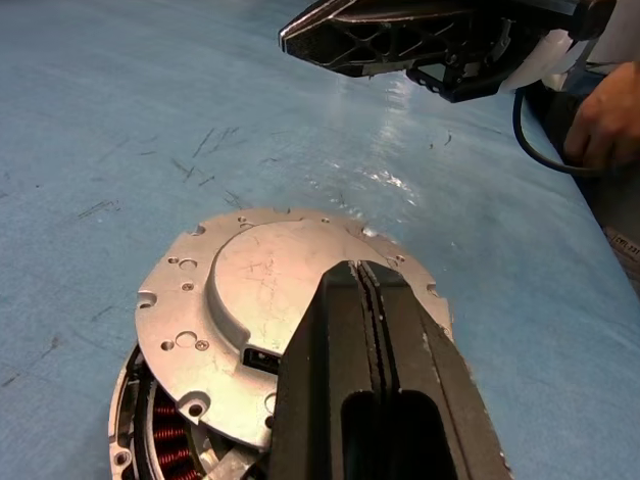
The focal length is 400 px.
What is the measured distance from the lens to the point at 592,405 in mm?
159

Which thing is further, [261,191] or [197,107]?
[197,107]

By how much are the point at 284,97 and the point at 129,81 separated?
0.118m

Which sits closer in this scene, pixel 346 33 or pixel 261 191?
pixel 346 33

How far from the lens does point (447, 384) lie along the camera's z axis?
61 mm

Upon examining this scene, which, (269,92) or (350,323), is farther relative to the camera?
(269,92)

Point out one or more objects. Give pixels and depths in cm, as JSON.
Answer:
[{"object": "plain silver lid", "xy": [262, 303], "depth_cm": 10.1}, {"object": "motor housing", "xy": [148, 445], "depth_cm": 9.1}]

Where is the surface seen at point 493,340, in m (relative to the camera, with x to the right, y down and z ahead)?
(0.076, 0.044, 0.175)

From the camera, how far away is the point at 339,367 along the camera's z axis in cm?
6.2

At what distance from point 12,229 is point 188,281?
0.113 metres

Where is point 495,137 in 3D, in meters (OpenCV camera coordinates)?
(0.160, -0.093, 0.363)

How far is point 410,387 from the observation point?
6.0 centimetres

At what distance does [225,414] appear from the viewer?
85 millimetres

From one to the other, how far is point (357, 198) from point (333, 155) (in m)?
0.049

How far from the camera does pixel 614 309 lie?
211 millimetres

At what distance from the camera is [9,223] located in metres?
0.171

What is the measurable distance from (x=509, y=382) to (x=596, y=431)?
35mm

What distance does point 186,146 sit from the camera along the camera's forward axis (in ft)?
0.803
